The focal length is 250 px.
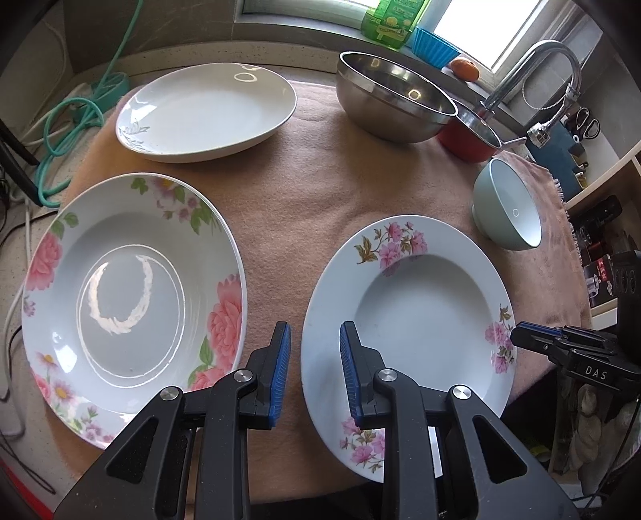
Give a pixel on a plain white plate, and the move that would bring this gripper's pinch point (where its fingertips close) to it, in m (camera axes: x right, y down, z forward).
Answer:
(208, 110), offset (-0.113, -0.199, 0.074)

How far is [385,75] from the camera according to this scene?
0.235 meters

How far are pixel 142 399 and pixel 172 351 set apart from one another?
0.038 meters

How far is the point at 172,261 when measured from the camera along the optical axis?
0.460 feet

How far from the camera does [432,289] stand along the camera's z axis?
0.593 feet

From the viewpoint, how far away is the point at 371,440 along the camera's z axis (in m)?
0.118

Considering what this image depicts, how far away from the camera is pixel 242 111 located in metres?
0.215

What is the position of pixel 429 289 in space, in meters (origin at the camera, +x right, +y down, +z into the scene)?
(0.090, 0.019, 0.180)

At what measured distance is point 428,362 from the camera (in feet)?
0.530

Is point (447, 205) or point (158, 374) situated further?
point (447, 205)

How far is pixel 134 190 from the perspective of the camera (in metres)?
0.131

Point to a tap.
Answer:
(522, 65)

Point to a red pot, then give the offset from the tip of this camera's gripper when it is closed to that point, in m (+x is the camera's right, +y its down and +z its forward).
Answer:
(469, 138), offset (0.196, -0.198, 0.108)

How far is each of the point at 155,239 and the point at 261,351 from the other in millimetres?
110

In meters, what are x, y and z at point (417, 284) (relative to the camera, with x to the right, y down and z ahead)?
(0.077, 0.014, 0.177)

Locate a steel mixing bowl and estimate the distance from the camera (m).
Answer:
(393, 100), 0.176 m

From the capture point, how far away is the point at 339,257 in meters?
0.149

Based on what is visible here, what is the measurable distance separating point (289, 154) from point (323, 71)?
30.9 centimetres

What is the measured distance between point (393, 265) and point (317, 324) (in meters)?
0.071

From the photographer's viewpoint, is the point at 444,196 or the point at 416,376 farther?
the point at 444,196

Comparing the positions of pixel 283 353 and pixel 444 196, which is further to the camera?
pixel 444 196
